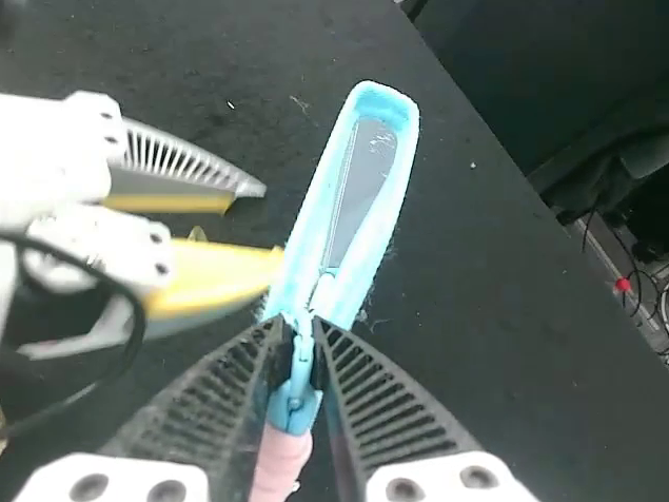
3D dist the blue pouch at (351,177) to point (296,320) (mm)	57
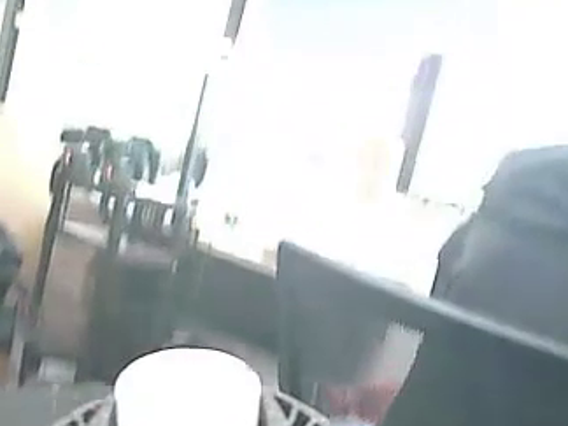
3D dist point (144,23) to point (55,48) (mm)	355
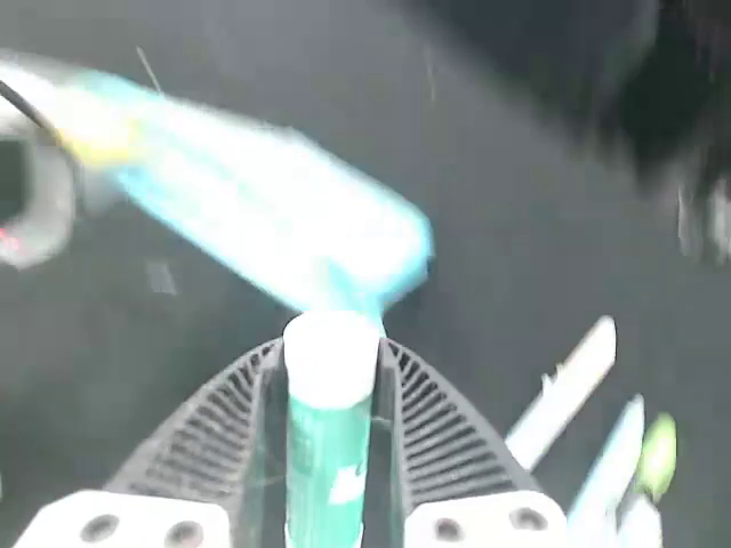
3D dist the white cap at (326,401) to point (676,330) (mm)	351
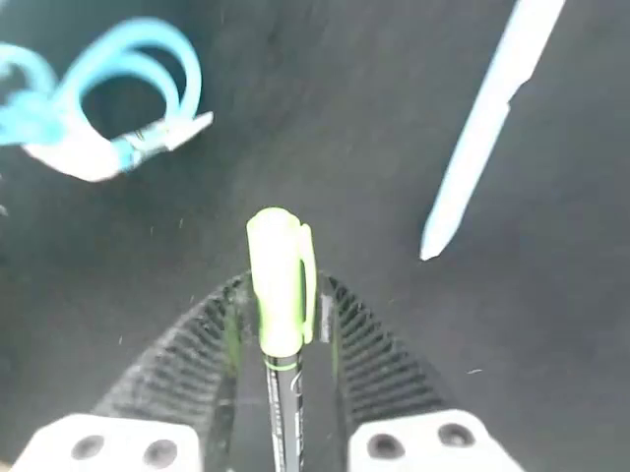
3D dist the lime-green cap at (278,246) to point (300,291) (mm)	16
